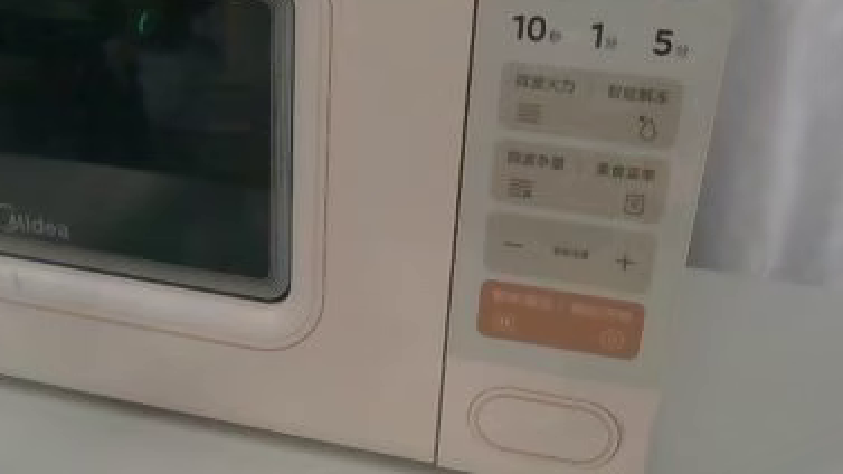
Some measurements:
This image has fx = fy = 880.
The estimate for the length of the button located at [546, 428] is 0.058 m.
